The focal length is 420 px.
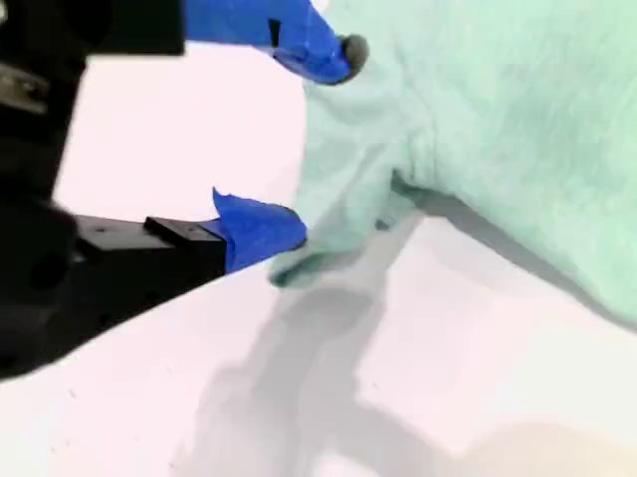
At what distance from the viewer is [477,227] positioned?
13.7cm

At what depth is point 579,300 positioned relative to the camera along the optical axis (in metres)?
0.111

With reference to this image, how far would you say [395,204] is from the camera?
0.494 feet
